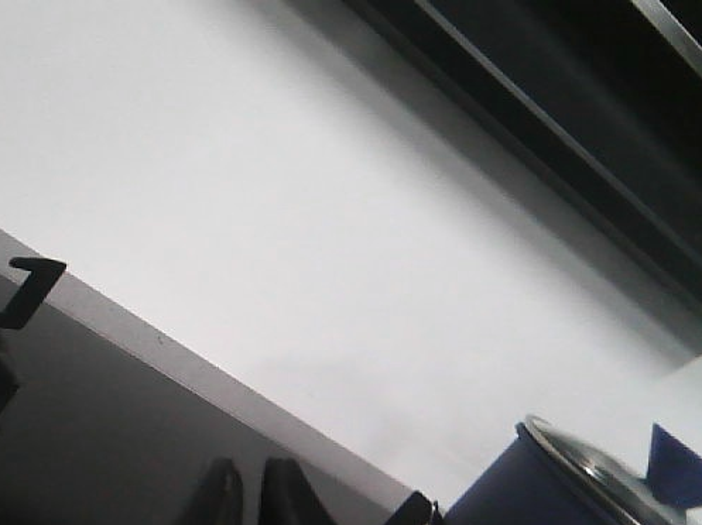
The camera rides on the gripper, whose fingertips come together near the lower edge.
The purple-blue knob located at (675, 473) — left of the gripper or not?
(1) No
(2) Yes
1

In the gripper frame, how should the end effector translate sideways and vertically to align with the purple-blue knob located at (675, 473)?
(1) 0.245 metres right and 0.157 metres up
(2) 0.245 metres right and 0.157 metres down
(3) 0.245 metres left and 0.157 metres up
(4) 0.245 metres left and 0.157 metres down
2

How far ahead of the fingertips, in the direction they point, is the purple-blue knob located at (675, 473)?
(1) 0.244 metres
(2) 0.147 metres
1

